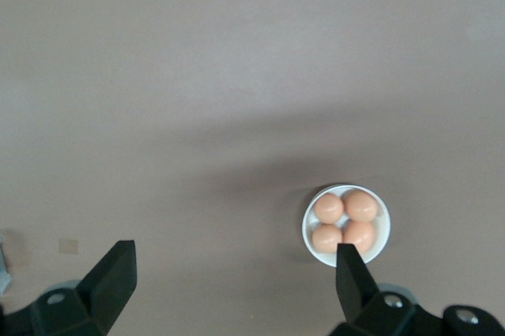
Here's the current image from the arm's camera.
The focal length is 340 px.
Could you tell me the width of the egg near <328, 205>? Measure in cm. A rough figure will do. Tell me briefly.
Edge to edge, the egg near <328, 205> spans 4 centimeters.
